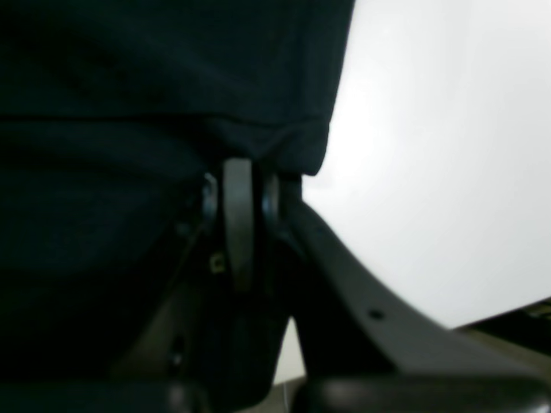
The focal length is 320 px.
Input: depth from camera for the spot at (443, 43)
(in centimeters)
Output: 16.9cm
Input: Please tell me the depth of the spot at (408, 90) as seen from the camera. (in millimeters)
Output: 162mm
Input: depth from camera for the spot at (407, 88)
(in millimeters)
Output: 162mm
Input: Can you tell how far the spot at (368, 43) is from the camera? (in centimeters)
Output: 15.4cm
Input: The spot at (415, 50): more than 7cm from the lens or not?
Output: yes
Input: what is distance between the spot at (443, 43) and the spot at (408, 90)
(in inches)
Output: 1.3in
